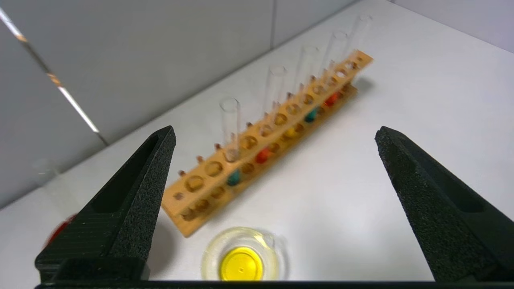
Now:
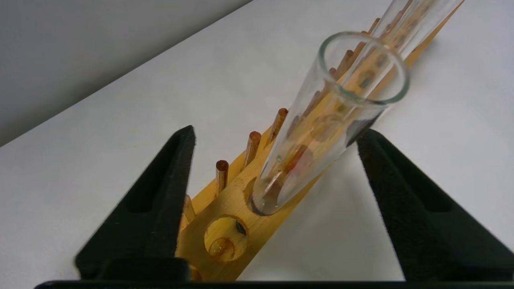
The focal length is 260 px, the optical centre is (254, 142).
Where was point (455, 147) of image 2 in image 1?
[370, 149]
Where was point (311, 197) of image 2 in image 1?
[272, 172]
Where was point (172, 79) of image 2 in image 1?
[201, 107]
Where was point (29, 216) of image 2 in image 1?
hidden
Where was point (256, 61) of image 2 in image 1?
[251, 97]
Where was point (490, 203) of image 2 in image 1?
[383, 181]
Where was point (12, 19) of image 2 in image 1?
[133, 81]
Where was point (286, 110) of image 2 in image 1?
[252, 122]
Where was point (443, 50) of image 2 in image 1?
[379, 89]
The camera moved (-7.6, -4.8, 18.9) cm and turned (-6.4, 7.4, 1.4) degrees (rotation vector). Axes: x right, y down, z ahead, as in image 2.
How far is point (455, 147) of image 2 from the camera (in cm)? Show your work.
Match in image 1: (370, 149)
Lens distortion: small
Corrected for the turn = (370, 149) rotated by (6.4, -7.4, -1.4) degrees = (332, 118)
Shift in x = 332 - 455 = -123 px
Pixels from centre = 332 - 254 = 78 px
Depth = (focal length * move right - pixels from centre * move ahead) / shift = (260 * (-7.6) - 78 * 18.9) / (-123) = (-1976 - 1474.2) / (-123) = -3450.2 / (-123) = 28.1 cm
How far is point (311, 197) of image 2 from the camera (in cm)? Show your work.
Match in image 1: (272, 172)
Lens distortion: small
Corrected for the turn = (272, 172) rotated by (6.4, -7.4, -1.4) degrees = (239, 143)
Shift in x = 239 - 311 = -72 px
Pixels from centre = 239 - 254 = -15 px
Depth = (focal length * move right - pixels from centre * move ahead) / shift = (260 * (-7.6) - (-15) * 18.9) / (-72) = (-1976 - (-283.5)) / (-72) = -1692.5 / (-72) = 23.5 cm
